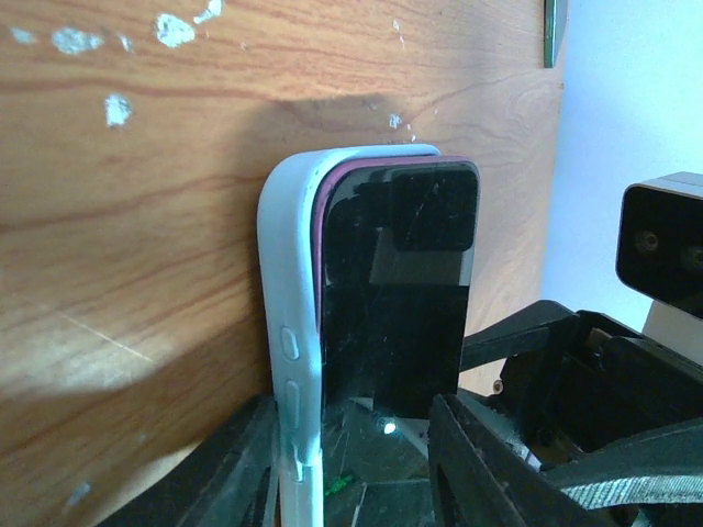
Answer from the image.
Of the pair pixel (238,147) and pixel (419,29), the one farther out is pixel (419,29).
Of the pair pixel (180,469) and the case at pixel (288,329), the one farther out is the case at pixel (288,329).
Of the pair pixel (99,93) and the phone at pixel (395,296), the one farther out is the phone at pixel (395,296).
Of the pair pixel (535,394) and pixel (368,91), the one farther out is pixel (535,394).
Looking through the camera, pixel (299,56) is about 3.6 inches away.
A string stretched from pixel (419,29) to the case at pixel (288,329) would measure 4.5 inches.
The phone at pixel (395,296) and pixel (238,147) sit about 1.8 inches from each other.
